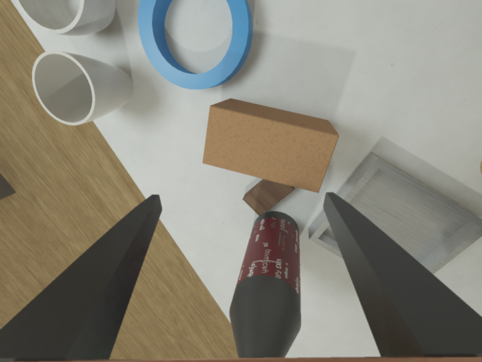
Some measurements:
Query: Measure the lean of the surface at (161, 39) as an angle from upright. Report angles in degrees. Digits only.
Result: 0
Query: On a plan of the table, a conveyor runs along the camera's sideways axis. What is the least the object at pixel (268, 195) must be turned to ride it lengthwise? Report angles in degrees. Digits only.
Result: 46
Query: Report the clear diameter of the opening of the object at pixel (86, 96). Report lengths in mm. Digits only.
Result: 56
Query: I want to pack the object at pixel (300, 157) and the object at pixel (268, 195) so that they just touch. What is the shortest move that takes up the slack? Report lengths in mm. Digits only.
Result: 11
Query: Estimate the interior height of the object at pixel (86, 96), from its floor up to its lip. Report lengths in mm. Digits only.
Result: 70
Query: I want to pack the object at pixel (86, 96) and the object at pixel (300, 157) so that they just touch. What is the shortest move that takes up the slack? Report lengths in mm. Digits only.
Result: 101
